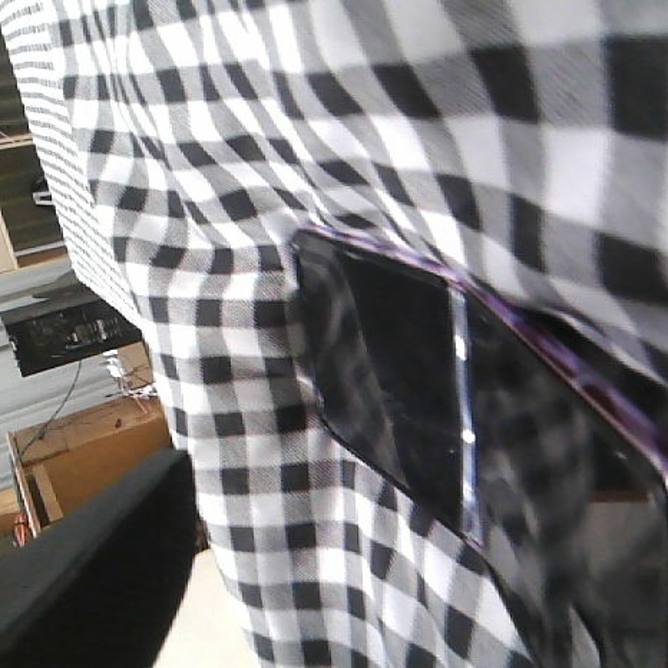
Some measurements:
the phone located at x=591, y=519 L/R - right
